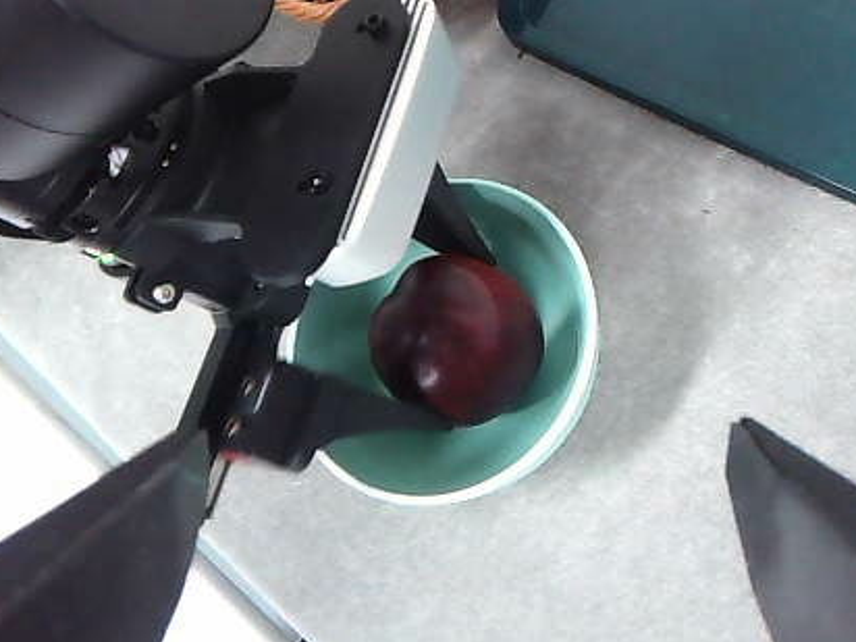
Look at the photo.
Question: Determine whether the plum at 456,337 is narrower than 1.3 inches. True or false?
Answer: false

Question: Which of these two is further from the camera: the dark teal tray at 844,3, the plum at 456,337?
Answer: the dark teal tray

